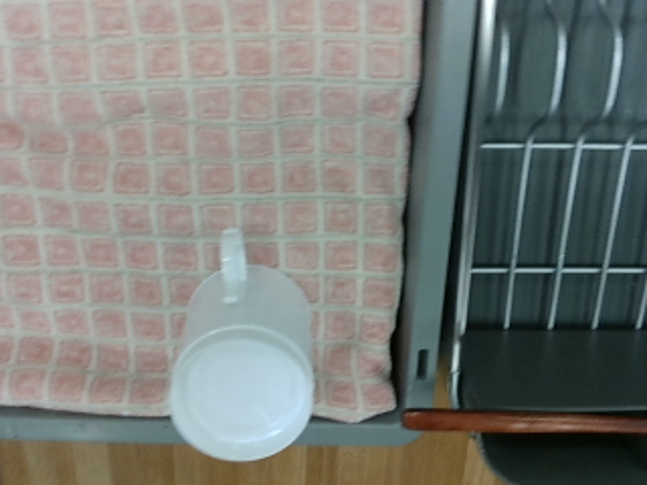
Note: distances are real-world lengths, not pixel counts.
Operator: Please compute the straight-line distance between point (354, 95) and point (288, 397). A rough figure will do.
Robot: 15 centimetres
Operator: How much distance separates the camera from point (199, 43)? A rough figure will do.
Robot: 31 centimetres
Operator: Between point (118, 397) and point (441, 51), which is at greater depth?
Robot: point (118, 397)
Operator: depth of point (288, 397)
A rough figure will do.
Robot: 29 centimetres
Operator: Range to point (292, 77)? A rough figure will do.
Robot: 31 centimetres
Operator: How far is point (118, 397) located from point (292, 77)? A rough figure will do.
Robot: 20 centimetres
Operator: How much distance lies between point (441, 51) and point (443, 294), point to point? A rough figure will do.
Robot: 13 centimetres
